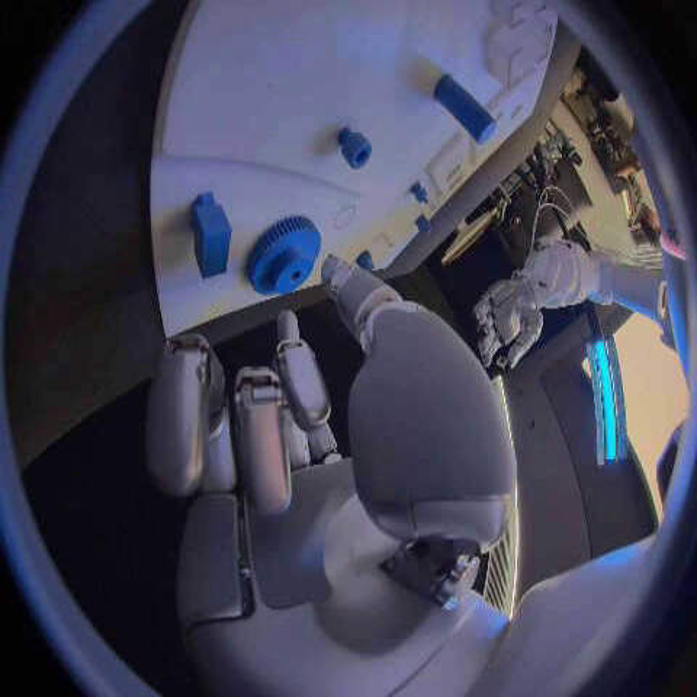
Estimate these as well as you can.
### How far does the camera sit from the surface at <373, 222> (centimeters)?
Around 20.4 cm

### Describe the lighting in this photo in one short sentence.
The scene is rather dim, with dark areas around the edges and a bluish tint.

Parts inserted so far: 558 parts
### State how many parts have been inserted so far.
So far, 558 parts have been inserted.

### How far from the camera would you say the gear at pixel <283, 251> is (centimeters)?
Around 12.4 cm

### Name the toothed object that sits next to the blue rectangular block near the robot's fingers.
a blue gear

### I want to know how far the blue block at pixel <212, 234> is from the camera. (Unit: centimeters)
Around 6.1 cm

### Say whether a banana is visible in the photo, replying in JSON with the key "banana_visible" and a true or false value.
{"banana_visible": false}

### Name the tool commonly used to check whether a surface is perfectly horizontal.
a spirit level

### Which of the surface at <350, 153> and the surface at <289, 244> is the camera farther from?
The surface at <289, 244>

